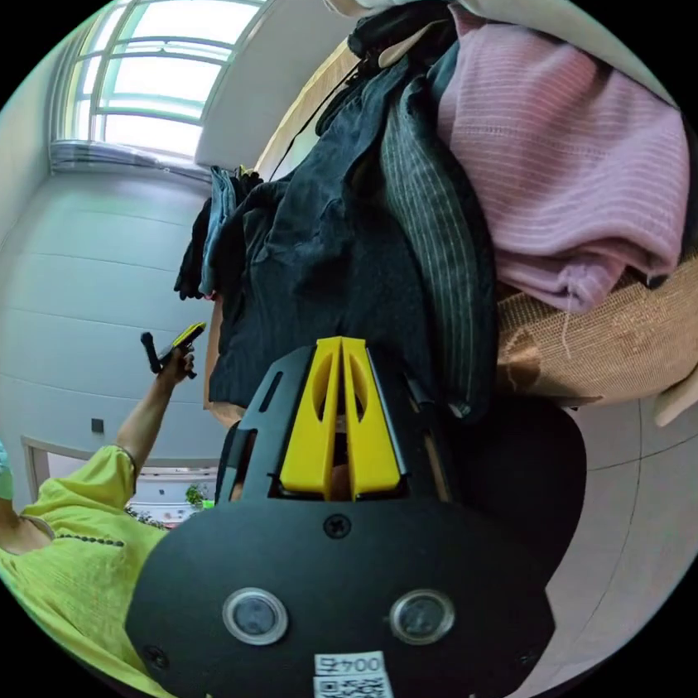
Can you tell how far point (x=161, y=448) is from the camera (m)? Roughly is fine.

About 1.24 m from the camera.

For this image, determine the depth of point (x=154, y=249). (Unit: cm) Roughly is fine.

Its depth is about 142 cm.

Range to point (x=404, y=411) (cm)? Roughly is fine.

Around 8 cm.

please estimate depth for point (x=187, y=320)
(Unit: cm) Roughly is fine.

Maybe 155 cm.

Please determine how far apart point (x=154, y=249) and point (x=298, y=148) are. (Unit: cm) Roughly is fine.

~180 cm

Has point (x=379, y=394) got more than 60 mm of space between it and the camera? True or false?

True

